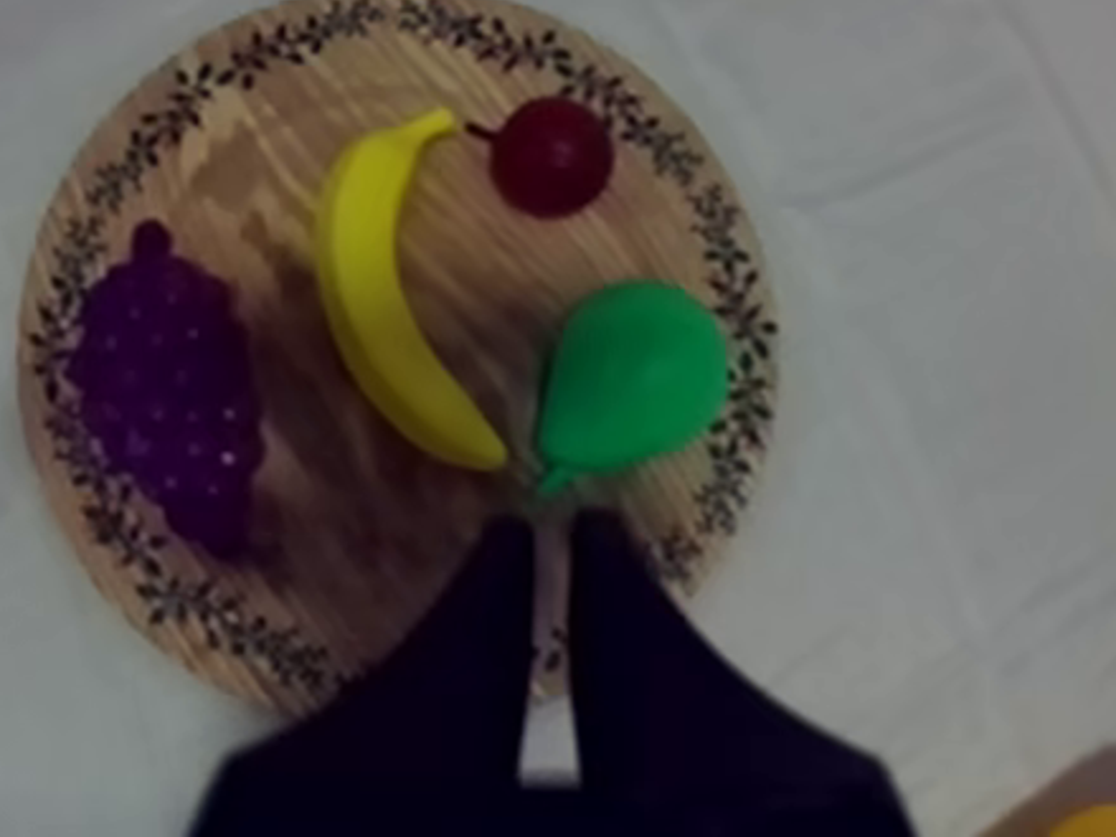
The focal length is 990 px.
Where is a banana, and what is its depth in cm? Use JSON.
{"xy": [407, 381], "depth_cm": 34.6}
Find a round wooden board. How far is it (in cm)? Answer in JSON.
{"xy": [211, 153], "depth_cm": 37.4}
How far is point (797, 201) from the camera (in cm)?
43.2
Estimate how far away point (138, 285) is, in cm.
31.9
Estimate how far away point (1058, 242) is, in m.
0.464
